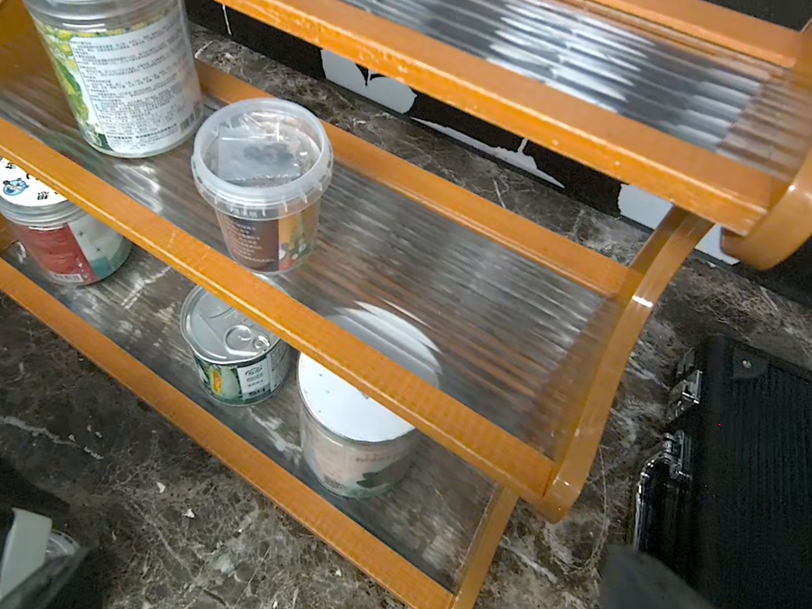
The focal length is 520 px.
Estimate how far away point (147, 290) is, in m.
0.47
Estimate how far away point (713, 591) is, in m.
0.30
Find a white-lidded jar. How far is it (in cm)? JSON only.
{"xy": [104, 9], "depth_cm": 26.7}
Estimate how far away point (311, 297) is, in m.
0.30
